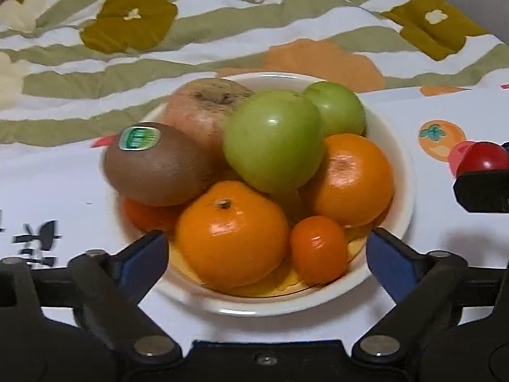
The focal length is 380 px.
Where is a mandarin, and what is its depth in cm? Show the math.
Location: (231, 233)
Endpoints: (193, 271), (271, 201)
Span in pixels = sqrt((271 - 193)^2 + (271 - 201)^2) = 105 px
True span: about 5.7 cm
Depth = focal length * true span / span in pixels = 380 * 5.7 / 105 = 20.6 cm
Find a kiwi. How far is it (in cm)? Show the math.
Location: (154, 164)
Endpoints: (129, 198), (186, 135)
Span in pixels = sqrt((186 - 129)^2 + (198 - 135)^2) = 85 px
True span: about 4.7 cm
Depth = focal length * true span / span in pixels = 380 * 4.7 / 85 = 21.0 cm
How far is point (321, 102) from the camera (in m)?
0.256
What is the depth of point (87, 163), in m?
0.305
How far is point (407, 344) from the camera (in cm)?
6.1
